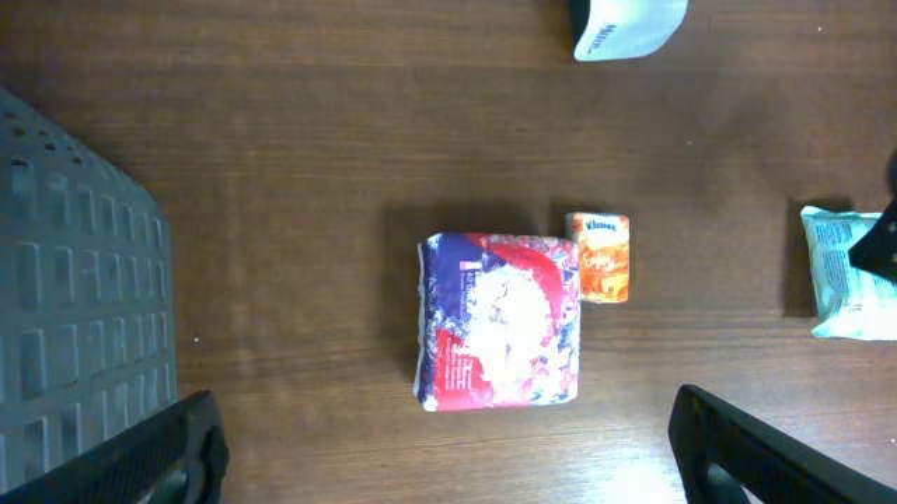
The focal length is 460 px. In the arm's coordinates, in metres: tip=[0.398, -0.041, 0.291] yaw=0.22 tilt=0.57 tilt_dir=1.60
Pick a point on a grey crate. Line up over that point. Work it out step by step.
Grey crate: at (88, 380)
Where the gripper would land: (404, 328)
Error right in the picture ≈ -0.163 m
Error up in the picture ≈ -0.019 m
Picture right, in the arm's axes = (cos(yaw), sin(yaw)) = (cos(0.22), sin(0.22)) = (0.976, 0.218)
Picture up, in the arm's axes = (-sin(yaw), cos(yaw)) = (-0.218, 0.976)
Move = error right × picture right + error up × picture up = -0.163 × (0.976, 0.218) + (-0.019) × (-0.218, 0.976) = (-0.155, -0.054) m
Target = tip + move = (0.398, -0.041) + (-0.155, -0.054) = (0.243, -0.095) m
Distance to move = √((-0.155)² + (-0.054)²) = 0.164 m
Lined up to begin with (within 0.02 m)? 0.164 ≥ 0.02, so no
